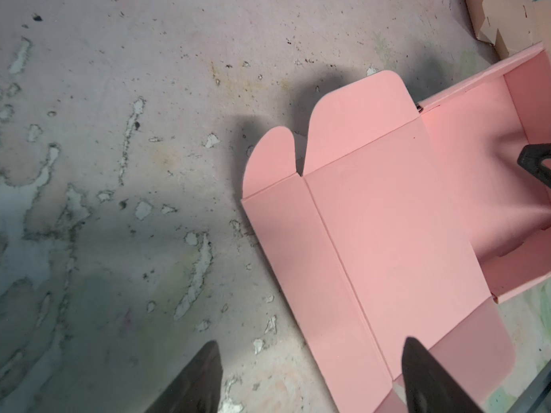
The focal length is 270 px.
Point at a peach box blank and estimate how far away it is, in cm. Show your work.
Pixel: (413, 228)
Edges: (373, 74), (495, 387)
Size in the image = √((495 - 373)² + (387 - 74)²) = 336 px
True size ≈ 22.0 cm
Depth = focal length · true size / size in the image = 270 · 22.0 / 336 = 17.7 cm
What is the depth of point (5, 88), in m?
0.112
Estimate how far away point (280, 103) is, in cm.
17.8
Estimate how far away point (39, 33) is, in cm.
12.1
